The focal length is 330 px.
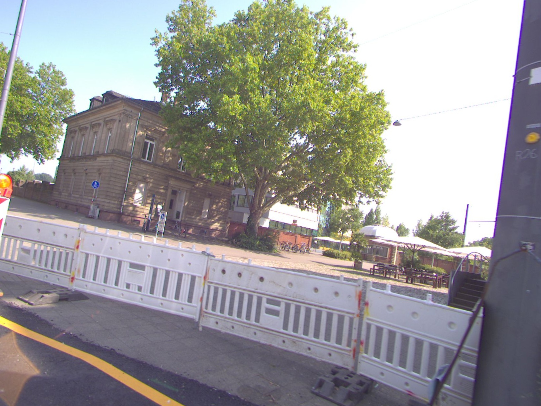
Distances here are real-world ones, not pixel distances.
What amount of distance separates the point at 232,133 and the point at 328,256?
18928 mm

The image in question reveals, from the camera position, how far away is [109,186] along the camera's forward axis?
89.1 feet

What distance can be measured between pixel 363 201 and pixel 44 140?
3868 cm

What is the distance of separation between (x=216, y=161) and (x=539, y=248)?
791 inches

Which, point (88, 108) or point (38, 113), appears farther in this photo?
point (38, 113)

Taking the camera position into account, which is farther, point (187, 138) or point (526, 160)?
point (187, 138)

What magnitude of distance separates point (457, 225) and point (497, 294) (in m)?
36.2

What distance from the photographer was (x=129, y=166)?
92.4 ft

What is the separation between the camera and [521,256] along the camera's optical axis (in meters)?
2.33

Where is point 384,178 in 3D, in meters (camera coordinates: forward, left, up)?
(27.34, -9.26, 1.91)

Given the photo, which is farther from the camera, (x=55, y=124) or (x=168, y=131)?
(x=55, y=124)

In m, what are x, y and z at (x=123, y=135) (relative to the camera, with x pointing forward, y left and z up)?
(27.70, 12.26, 5.39)

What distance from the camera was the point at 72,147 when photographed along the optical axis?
35.9 meters

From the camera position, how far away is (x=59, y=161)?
124 ft

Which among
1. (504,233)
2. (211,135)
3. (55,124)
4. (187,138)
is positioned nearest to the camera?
(504,233)

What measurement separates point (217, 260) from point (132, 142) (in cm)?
1948

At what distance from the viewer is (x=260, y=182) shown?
99.6 feet

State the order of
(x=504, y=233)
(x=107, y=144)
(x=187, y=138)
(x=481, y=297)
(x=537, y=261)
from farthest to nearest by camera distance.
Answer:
(x=107, y=144), (x=187, y=138), (x=481, y=297), (x=504, y=233), (x=537, y=261)

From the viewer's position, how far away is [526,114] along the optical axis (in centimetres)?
249

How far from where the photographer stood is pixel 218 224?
1396 inches

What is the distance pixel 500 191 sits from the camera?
2589mm

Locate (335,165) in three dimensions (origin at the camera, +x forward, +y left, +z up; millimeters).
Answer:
(26784, -5151, 2863)

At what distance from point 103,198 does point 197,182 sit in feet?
29.3
